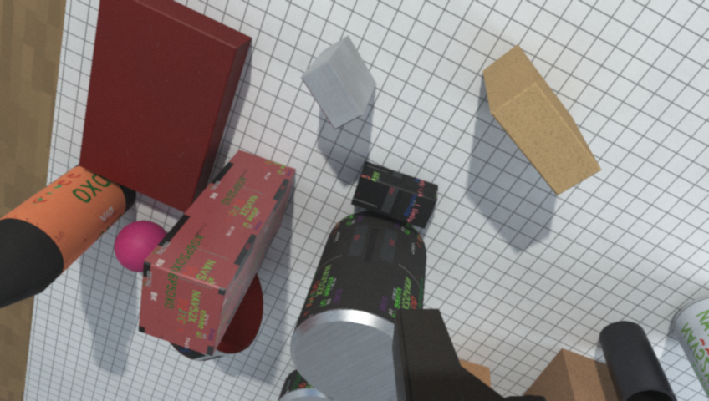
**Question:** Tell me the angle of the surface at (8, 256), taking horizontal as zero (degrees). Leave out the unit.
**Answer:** 68

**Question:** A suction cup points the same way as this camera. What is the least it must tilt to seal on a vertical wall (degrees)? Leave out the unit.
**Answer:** 58

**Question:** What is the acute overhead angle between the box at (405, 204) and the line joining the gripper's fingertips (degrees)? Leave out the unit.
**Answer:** 15

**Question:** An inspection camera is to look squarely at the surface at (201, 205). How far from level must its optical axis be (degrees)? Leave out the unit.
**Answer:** 0

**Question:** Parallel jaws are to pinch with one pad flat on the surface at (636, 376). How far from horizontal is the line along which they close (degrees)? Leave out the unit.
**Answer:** 1

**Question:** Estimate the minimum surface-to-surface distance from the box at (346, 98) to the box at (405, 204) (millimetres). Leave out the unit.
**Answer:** 45

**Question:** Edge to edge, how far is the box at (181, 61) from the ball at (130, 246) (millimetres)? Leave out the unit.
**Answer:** 33

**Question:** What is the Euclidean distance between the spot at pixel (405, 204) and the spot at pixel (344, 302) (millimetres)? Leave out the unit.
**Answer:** 84

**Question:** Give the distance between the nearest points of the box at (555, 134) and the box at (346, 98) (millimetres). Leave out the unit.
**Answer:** 64

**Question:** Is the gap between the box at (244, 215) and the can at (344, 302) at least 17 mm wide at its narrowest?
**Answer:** yes

